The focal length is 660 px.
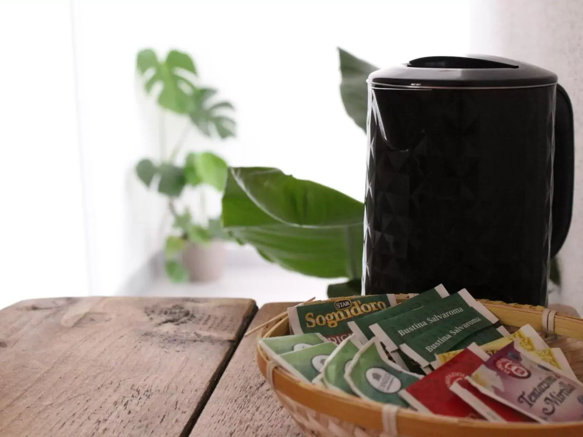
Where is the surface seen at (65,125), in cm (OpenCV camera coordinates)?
(-83, -34, 241)

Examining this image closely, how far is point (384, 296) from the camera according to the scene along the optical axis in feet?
1.79

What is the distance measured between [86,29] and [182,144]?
0.75 meters

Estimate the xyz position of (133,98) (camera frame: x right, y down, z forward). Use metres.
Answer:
(-0.72, -0.55, 3.00)

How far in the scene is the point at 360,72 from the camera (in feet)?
3.17

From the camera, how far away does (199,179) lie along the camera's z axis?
302 centimetres

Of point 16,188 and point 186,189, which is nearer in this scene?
point 16,188

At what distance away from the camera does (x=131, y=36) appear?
306 cm

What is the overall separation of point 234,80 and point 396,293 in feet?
8.68

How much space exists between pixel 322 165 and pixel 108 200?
38.7 inches

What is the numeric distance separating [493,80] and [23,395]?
0.46 meters

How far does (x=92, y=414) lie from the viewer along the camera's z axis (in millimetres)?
510

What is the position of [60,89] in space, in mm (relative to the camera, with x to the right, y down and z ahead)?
(-838, -468, 2387)

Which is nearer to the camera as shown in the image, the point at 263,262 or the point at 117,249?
the point at 117,249

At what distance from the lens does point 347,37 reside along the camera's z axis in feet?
9.74

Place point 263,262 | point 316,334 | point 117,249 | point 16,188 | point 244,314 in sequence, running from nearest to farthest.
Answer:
point 316,334 → point 244,314 → point 16,188 → point 117,249 → point 263,262

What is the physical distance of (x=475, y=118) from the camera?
530 millimetres

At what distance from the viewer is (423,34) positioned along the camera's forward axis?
114 inches

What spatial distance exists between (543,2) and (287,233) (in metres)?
0.54

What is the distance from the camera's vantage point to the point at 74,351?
64cm

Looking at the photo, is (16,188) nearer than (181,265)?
Yes

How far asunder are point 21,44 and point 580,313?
6.19 ft

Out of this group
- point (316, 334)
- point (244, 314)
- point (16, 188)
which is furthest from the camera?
point (16, 188)
